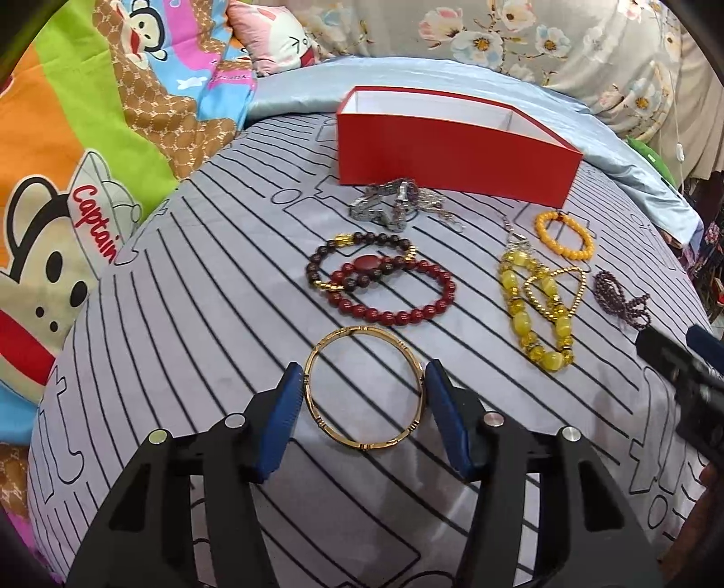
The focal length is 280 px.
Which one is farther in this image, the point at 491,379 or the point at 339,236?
the point at 339,236

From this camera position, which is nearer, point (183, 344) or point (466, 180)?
point (183, 344)

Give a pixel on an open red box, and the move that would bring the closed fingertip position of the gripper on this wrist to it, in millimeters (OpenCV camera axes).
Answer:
[452,153], offset (74, -149, 67)

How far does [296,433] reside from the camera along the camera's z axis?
0.11 meters

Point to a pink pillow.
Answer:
[271,35]

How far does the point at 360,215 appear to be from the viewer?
196 millimetres

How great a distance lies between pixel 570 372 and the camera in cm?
12.1

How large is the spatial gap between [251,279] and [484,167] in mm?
203

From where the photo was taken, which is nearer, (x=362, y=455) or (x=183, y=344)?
(x=362, y=455)

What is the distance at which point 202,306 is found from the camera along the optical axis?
149mm

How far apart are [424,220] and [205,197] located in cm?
20.4

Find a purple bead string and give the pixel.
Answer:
(620, 298)

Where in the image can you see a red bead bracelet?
[398,289]

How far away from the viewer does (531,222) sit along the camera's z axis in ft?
0.67

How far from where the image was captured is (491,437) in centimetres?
6.5

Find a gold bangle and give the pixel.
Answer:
[364, 388]

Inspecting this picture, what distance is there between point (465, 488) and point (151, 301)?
0.21m

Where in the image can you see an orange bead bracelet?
(564, 235)

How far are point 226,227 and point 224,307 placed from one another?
0.08 m

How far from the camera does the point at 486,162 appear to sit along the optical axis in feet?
0.65

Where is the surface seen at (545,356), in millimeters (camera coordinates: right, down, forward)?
(99, 34, 123)

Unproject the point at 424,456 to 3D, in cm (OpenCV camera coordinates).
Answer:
(2.6, 6.9, 10.1)

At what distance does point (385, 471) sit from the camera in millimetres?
97
